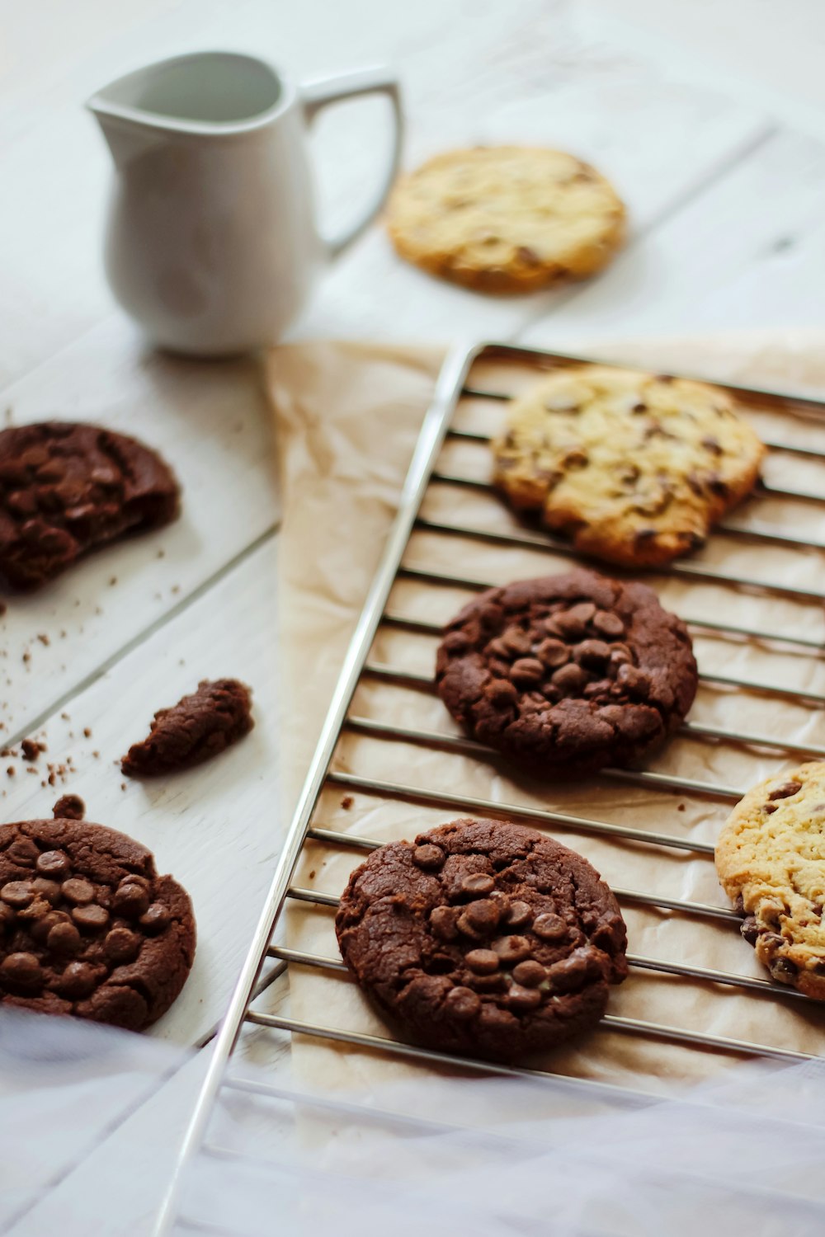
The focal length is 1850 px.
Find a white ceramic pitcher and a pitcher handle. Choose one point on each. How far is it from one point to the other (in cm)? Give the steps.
White ceramic pitcher: at (219, 195), depth ≈ 55.7 cm
Pitcher handle: at (353, 91), depth ≈ 58.2 cm
Offset in the image plane ≈ 5.5 cm
Depth offset = 58.2 - 55.7 = 2.5 cm
Total distance = √(offset in the image plane² + depth offset²) = √(5.5² + 2.5²) = 6.0 cm
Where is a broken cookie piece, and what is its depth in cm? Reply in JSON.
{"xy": [193, 730], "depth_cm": 50.7}
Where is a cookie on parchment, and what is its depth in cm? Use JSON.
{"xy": [483, 939], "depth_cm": 45.9}
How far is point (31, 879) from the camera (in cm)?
46.7
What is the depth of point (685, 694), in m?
0.509
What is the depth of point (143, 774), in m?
0.505
